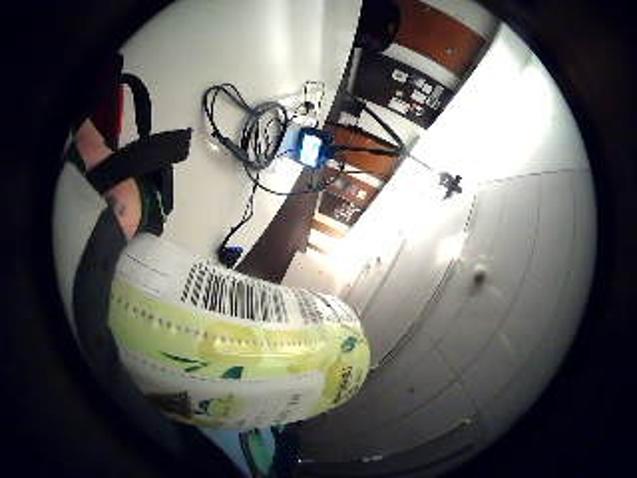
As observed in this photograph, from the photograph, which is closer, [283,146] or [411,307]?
[283,146]

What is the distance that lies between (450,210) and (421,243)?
0.615m

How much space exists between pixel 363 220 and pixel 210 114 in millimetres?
4421

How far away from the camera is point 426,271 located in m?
1.482

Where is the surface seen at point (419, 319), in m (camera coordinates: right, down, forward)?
(0.965, 0.904, 1.203)

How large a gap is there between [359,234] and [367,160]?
210.4 cm

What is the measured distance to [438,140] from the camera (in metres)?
2.079

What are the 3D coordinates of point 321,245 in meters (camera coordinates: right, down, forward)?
(-0.068, 0.586, 5.560)

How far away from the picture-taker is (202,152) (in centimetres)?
17.5

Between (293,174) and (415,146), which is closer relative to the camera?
(293,174)

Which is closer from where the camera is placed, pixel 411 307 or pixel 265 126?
pixel 265 126

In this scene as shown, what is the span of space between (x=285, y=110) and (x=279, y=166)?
7.36 inches

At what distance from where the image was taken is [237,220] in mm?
361

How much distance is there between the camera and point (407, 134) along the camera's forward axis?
244.0 centimetres

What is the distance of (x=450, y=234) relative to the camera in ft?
4.565

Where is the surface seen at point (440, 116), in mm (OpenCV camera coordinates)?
(2036, -1973, 1711)

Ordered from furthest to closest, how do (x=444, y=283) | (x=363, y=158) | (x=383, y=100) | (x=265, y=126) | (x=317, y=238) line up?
(x=317, y=238)
(x=363, y=158)
(x=383, y=100)
(x=444, y=283)
(x=265, y=126)

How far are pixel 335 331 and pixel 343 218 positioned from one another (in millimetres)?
5006

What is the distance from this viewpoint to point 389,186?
3.384 meters

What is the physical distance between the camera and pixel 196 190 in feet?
0.640

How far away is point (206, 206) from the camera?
0.760 feet

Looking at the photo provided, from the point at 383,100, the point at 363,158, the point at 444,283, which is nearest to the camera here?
the point at 444,283

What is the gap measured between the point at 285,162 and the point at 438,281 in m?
1.682
